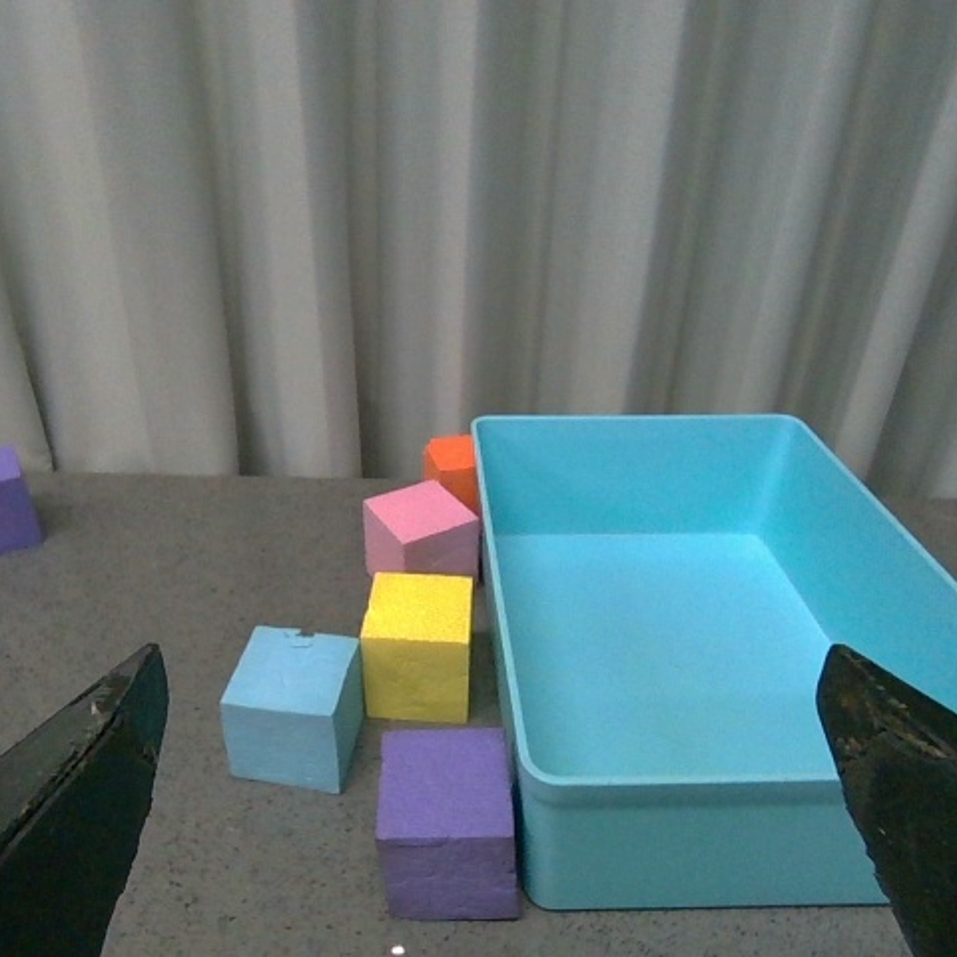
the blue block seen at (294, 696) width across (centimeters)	7.8
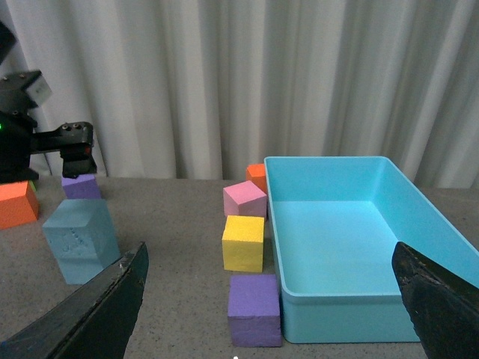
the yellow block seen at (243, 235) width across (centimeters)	5.8
